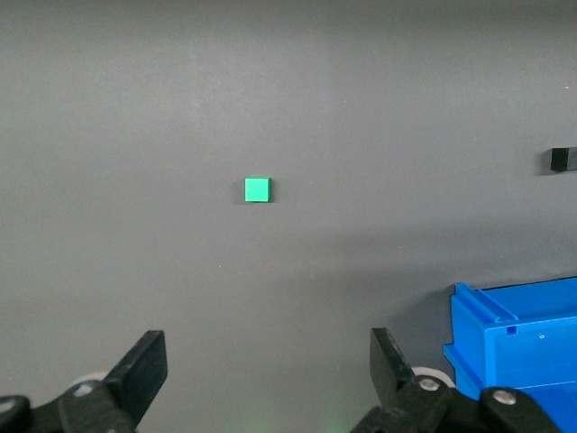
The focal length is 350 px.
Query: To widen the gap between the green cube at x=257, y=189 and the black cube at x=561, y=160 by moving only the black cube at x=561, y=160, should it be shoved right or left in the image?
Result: right
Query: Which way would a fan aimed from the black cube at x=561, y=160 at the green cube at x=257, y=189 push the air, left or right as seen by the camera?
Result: left
